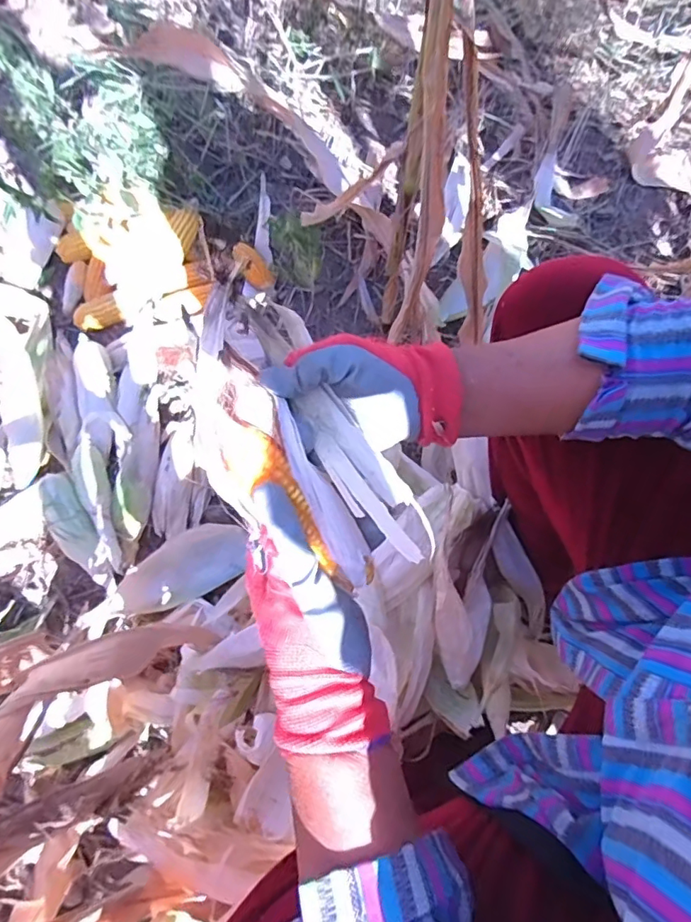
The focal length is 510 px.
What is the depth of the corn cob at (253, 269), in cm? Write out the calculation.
Edge pixels: (238, 242), (267, 290)
Actual size ≈ 10.1 cm
Size in the image = √((267 - 238)² + (290 - 242)²) = 56 px
Depth = focal length × actual size / size in the image = 510 × 10.1 / 56 = 92.0 cm
